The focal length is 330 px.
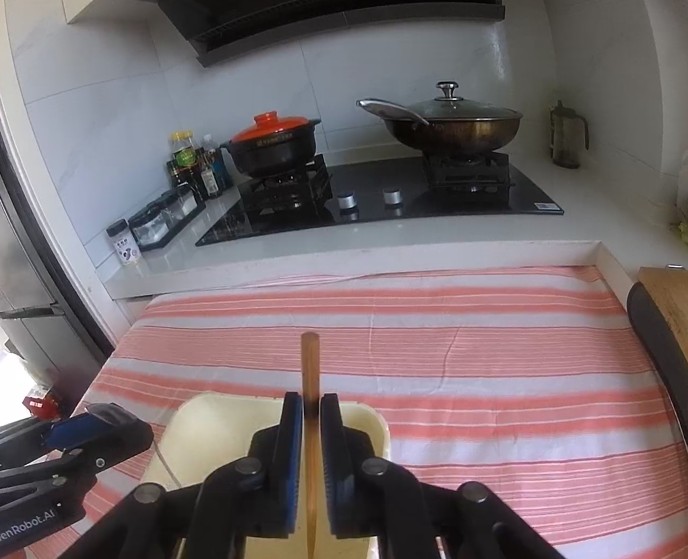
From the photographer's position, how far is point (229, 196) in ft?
3.090

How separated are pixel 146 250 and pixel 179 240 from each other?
0.095 meters

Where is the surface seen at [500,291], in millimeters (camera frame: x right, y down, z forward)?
(230, 13, 442)

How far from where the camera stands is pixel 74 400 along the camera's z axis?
104.8cm

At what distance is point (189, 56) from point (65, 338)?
0.997 m

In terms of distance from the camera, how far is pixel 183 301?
570 mm

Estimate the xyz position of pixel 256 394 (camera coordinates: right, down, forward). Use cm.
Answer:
(-10.4, 13.7, 36.6)

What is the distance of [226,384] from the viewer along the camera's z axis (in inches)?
15.10

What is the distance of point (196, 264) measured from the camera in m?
0.577

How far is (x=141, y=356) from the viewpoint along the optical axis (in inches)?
18.02

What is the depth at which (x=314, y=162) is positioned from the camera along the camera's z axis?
778 mm

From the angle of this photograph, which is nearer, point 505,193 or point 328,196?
point 505,193

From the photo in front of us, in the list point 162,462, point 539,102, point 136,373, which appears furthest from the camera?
point 539,102

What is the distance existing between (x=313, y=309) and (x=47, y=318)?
2.867ft

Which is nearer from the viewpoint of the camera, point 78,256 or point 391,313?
point 391,313

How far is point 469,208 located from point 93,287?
82.0cm

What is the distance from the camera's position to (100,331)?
636 millimetres
